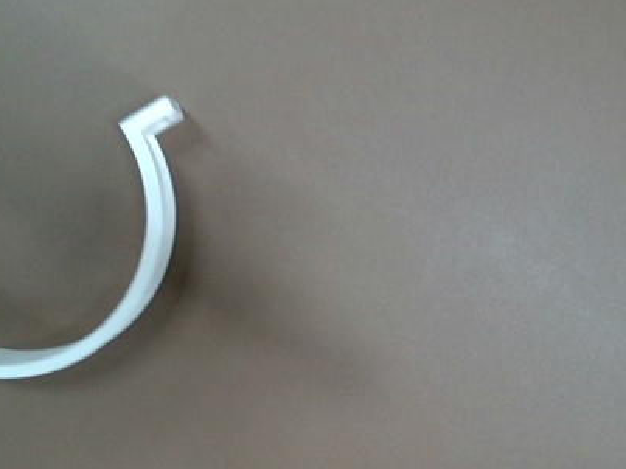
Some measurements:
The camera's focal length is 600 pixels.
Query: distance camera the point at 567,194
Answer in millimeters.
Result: 301 millimeters
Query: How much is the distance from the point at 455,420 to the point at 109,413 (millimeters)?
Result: 182 millimeters
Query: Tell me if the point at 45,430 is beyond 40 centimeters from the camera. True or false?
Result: false
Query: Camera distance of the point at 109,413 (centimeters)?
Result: 31.2 centimeters
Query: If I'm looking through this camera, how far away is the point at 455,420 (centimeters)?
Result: 31.1 centimeters
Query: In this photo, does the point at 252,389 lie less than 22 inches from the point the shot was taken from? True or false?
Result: true
